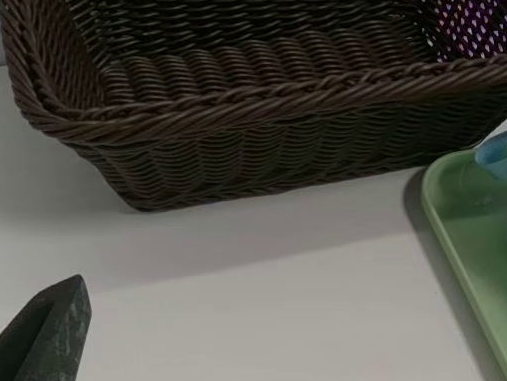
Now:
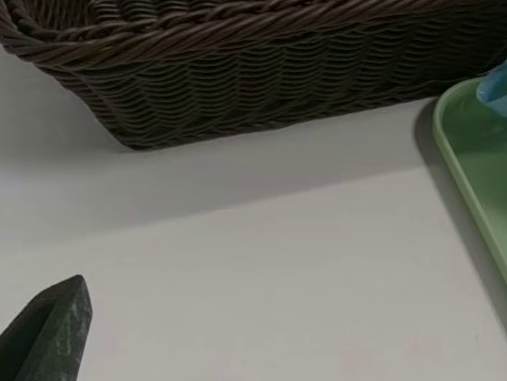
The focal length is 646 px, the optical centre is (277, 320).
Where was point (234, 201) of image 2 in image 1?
[235, 262]
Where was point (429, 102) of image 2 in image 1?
[418, 172]
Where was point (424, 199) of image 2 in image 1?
[412, 263]
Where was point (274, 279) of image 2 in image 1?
[273, 337]
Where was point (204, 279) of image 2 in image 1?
[206, 336]
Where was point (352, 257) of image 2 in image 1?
[346, 317]
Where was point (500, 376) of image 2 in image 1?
out of view
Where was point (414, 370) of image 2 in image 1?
out of view
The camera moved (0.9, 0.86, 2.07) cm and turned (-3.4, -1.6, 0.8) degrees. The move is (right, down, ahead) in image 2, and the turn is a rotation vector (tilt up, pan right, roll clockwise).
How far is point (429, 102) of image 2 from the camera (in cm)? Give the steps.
In image 1: (418, 172)
Lens distortion: small
Without the rotation = (418, 172) rotated by (3.4, 1.6, -0.8) degrees = (437, 128)
Disparity in y = 128 - 102 = 26 px
Pixels from centre = 128 - 320 = -192 px
Depth = (focal length × move down - pixels from centre × move ahead) / disparity = (646 × 0.86 - (-192) × 2.07) / 26 = (555.56 - (-397.44)) / 26 = 953 / 26 = 36.7 cm
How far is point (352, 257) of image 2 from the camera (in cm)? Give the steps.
In image 1: (346, 317)
Lens distortion: small
Without the rotation = (346, 317) rotated by (3.4, 1.6, -0.8) degrees = (364, 277)
Disparity in y = 277 - 257 = 20 px
Pixels from centre = 277 - 320 = -43 px
Depth = (focal length × move down - pixels from centre × move ahead) / disparity = (646 × 0.86 - (-43) × 2.07) / 20 = (555.56 - (-89.01)) / 20 = 644.57 / 20 = 32.2 cm
